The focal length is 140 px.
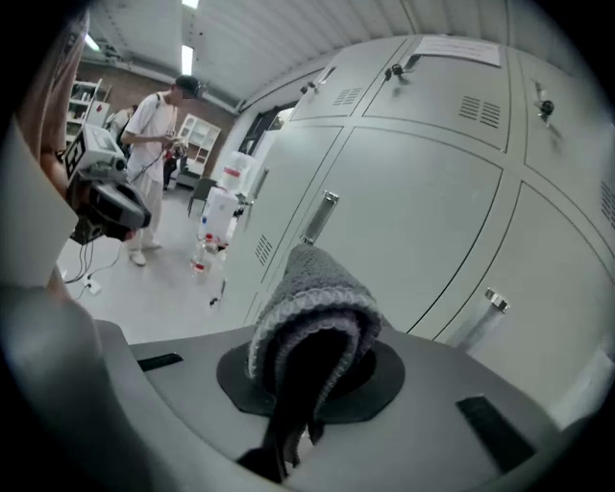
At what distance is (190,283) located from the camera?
46.53 inches

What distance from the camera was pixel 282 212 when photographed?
341 mm

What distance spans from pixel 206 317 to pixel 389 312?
4.509ft

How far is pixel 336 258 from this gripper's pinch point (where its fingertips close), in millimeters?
137

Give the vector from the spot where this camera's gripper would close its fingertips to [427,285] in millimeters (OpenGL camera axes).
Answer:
(145, 3, -39)

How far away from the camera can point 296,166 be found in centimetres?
33.4

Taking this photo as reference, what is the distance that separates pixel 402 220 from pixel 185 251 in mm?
2251

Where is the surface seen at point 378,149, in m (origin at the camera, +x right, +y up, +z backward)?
(0.108, 0.159, -0.204)

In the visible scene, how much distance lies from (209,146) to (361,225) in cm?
506.5

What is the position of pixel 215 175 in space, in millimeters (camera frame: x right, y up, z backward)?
(-2746, 1962, -3413)

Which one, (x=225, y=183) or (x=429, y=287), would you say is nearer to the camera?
(x=429, y=287)

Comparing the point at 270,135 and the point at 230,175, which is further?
the point at 270,135

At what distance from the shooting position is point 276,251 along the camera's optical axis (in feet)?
1.110

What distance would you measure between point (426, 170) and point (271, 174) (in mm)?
393

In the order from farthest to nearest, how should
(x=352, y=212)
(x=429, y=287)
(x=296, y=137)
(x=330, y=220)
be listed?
1. (x=296, y=137)
2. (x=330, y=220)
3. (x=352, y=212)
4. (x=429, y=287)

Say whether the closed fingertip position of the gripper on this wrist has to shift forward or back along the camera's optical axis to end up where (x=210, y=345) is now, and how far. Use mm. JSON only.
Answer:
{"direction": "back", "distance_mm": 57}

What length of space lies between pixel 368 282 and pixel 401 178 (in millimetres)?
158

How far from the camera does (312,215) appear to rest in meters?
0.277

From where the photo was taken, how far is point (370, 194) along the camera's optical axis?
0.681 feet

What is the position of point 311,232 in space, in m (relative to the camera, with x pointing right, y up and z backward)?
(-0.002, 0.024, -0.274)

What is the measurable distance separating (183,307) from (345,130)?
5.120 ft

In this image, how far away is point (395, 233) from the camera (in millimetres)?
179

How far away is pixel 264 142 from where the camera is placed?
2322 mm

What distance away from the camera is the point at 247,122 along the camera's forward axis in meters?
2.869

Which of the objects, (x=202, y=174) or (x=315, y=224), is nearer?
(x=315, y=224)

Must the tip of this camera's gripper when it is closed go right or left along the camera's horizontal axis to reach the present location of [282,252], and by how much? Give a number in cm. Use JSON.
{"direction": "left", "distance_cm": 6.3}

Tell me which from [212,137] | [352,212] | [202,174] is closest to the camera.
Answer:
[352,212]
